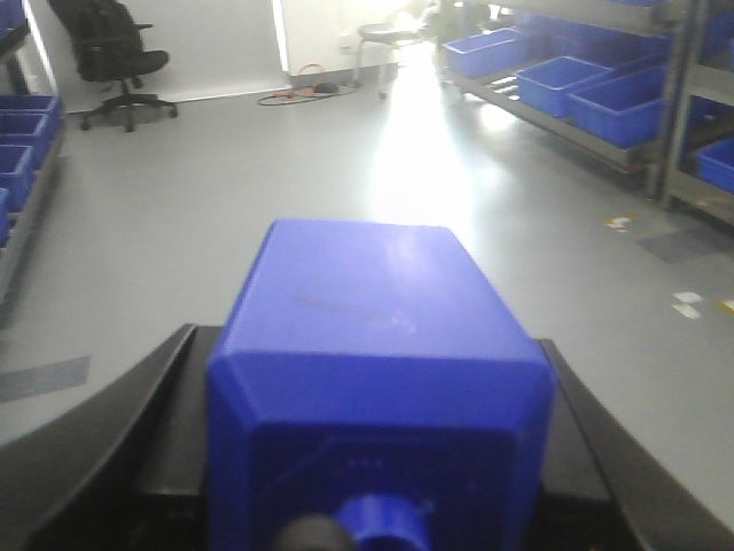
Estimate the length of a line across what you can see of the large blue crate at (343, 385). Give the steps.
Real size ≈ 4.6 cm
Endpoints: (208, 385), (553, 385)
Size in pixels = 553 − 208 = 345 px
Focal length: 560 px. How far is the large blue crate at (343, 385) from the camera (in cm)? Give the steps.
Distance from the camera = focal length × real size ÷ size in pixels = 560 × 4.6 ÷ 345 = 7.5 cm
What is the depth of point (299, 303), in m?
0.088
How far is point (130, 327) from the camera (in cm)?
185.5
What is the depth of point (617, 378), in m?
1.516
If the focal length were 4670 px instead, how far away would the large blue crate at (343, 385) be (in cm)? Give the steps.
Distance from the camera = focal length × real size ÷ size in pixels = 4670 × 4.6 ÷ 345 = 62.3 cm
